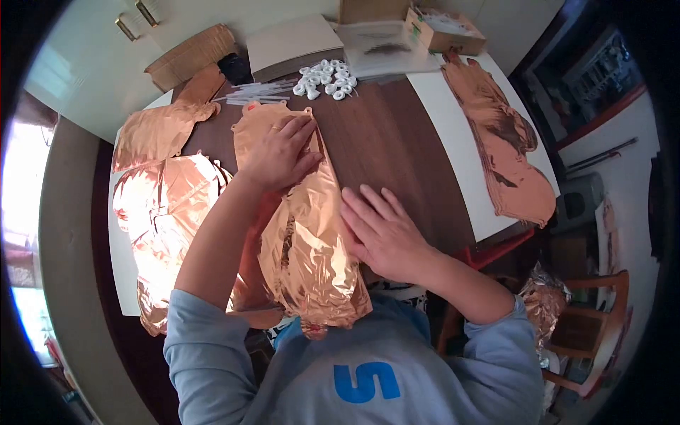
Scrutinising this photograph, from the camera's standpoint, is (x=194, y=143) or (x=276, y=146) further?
(x=194, y=143)

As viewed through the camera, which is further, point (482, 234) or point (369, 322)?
point (369, 322)

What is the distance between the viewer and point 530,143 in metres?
0.348

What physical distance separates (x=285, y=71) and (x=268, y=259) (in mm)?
369

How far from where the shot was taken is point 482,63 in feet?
1.254

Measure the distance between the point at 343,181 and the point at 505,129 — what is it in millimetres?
383

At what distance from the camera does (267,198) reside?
345 mm

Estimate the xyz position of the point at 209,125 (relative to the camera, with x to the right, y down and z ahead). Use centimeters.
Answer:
(-26.2, -16.9, 37.9)

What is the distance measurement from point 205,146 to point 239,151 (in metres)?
0.086

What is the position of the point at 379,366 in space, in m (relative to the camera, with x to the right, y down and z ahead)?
(0.057, 0.205, 0.218)

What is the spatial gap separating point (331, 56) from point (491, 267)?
104.4 cm

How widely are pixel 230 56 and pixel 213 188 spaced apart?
1.129 ft

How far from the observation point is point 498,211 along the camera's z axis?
0.322 metres

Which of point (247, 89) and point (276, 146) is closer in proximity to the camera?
point (276, 146)

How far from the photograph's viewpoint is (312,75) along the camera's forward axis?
37.5 cm

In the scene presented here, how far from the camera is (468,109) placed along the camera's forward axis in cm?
35.4

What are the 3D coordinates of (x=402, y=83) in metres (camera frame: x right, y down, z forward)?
(0.137, -0.247, 0.375)

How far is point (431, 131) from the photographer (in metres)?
0.355

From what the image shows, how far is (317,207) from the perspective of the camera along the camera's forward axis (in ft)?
1.093

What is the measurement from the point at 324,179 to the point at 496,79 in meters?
0.526

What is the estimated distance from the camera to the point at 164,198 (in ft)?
1.126
